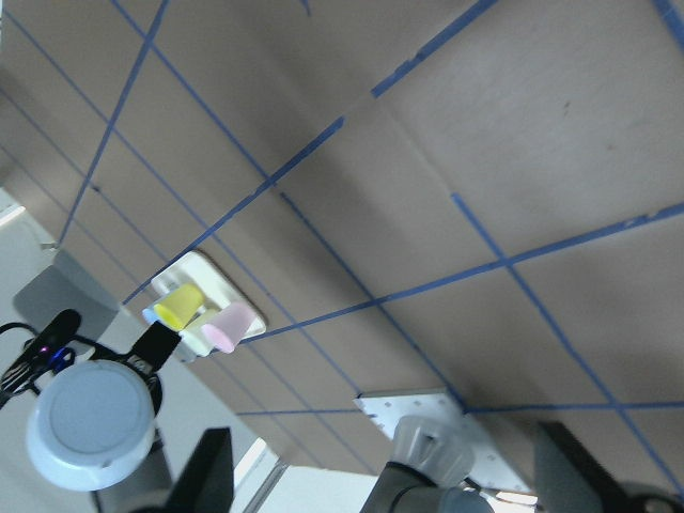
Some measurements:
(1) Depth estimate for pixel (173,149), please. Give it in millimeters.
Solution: 784
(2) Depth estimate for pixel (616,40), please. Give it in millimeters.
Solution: 373
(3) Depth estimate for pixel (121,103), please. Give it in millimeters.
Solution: 781
